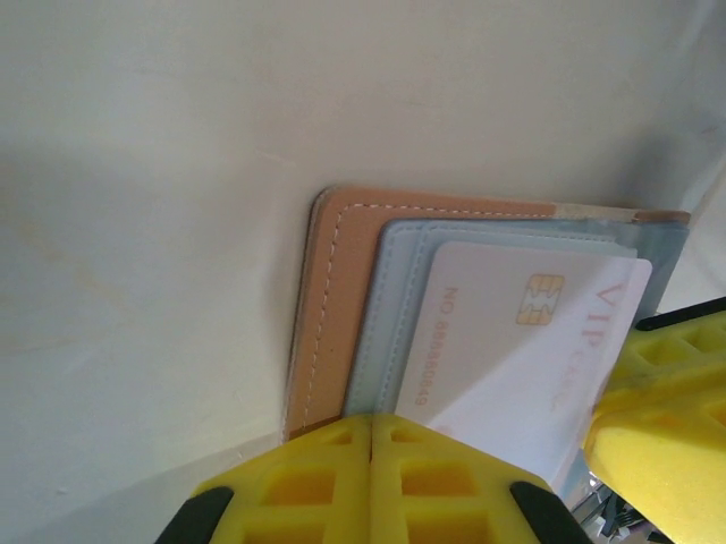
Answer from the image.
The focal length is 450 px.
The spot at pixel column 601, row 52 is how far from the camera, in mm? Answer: I'd say 104mm.
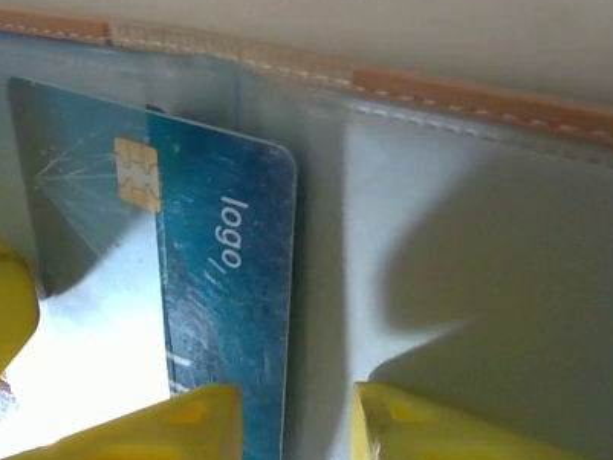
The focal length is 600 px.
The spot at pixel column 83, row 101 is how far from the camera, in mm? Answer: I'd say 97mm.
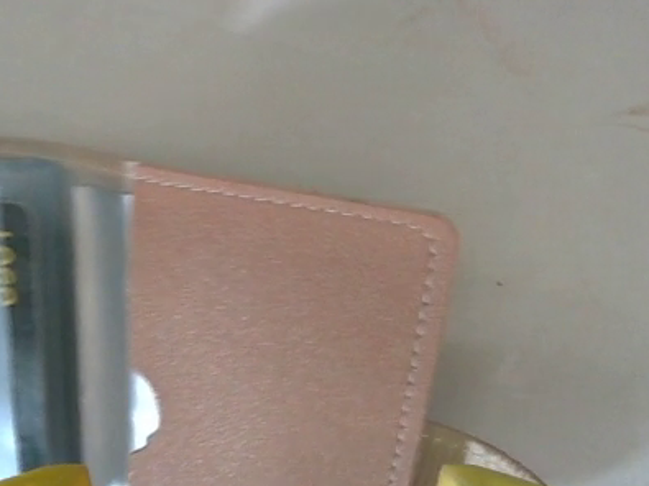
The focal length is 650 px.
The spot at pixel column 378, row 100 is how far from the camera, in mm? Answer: I'd say 116mm.
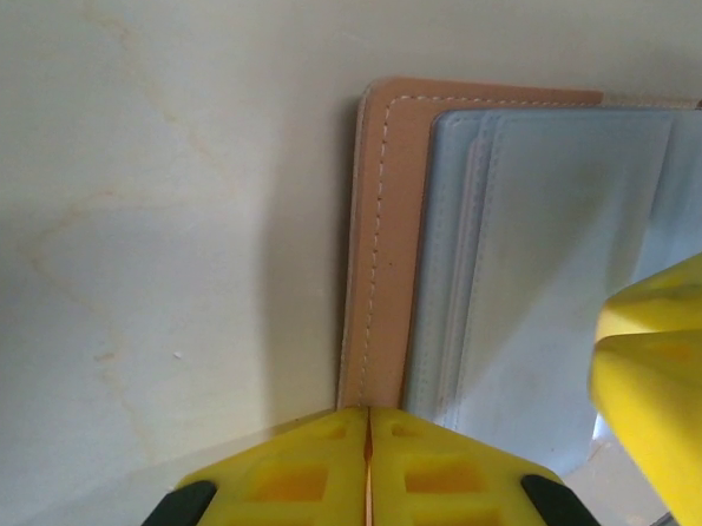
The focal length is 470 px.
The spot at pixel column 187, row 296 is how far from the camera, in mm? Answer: I'd say 68mm.
